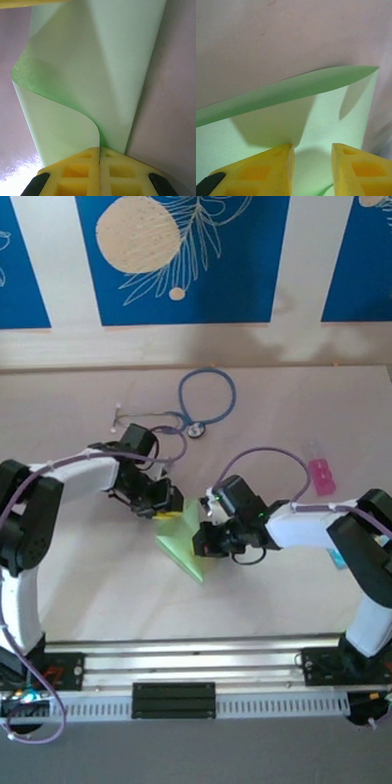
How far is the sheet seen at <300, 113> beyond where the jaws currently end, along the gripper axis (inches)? 0.3 in
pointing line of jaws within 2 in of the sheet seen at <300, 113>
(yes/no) Yes
